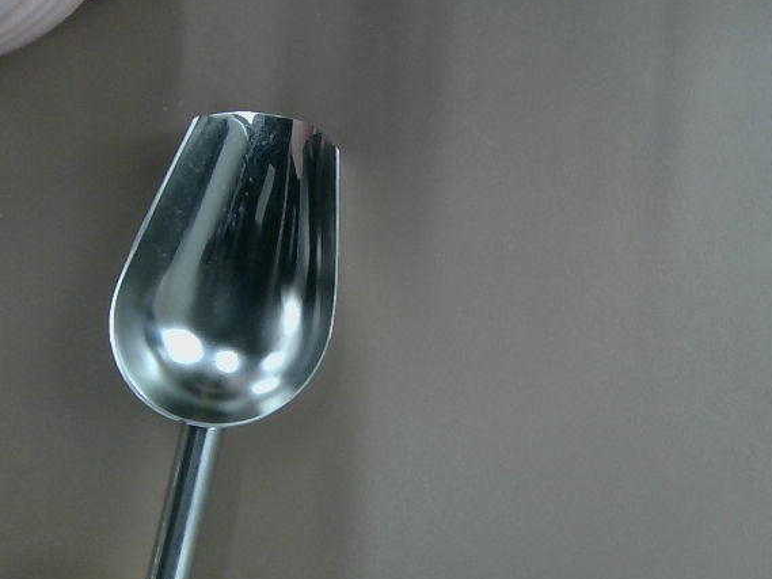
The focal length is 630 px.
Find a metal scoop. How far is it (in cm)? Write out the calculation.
Location: (224, 300)
Endpoints: (112, 314), (299, 390)
Size in pixels = √((299 - 112)² + (390 - 314)²) = 202 px
True size ≈ 8.9 cm
Distance from the camera = focal length × true size / size in pixels = 630 × 8.9 / 202 = 27.8 cm
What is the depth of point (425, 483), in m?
0.322
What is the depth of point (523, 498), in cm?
32.2
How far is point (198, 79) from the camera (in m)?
0.309
